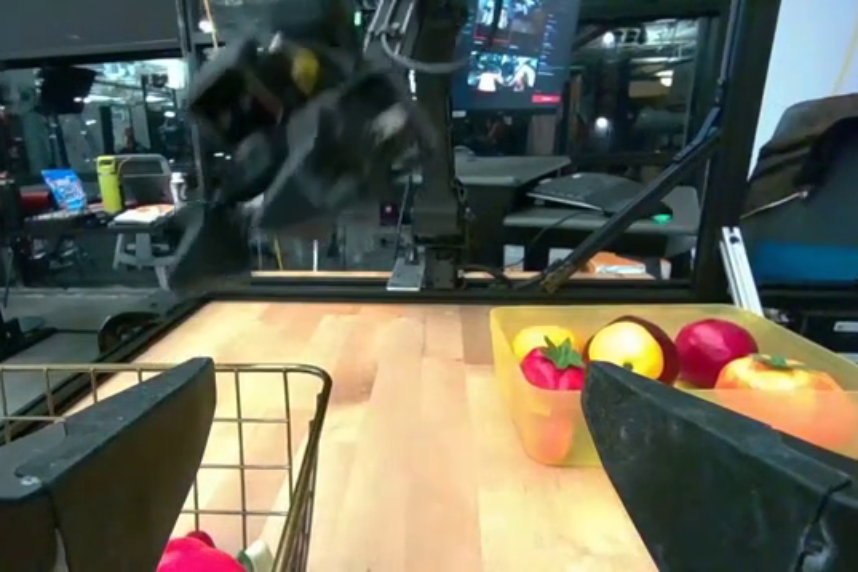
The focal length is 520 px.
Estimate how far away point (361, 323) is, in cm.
69.3
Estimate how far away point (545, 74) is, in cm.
139.4
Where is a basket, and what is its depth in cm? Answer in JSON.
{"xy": [547, 413], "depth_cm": 36.6}
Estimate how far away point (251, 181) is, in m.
0.30
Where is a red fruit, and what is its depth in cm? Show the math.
Position in the image: (713, 341)
Opposite edges: (681, 370), (737, 326)
Size in pixels = sqrt((737 - 681)**2 + (370 - 326)**2) = 71 px
Physical size ~ 5.4 cm
Distance from the camera = focal length * physical size / size in pixels = 520 * 5.4 / 71 = 39.5 cm
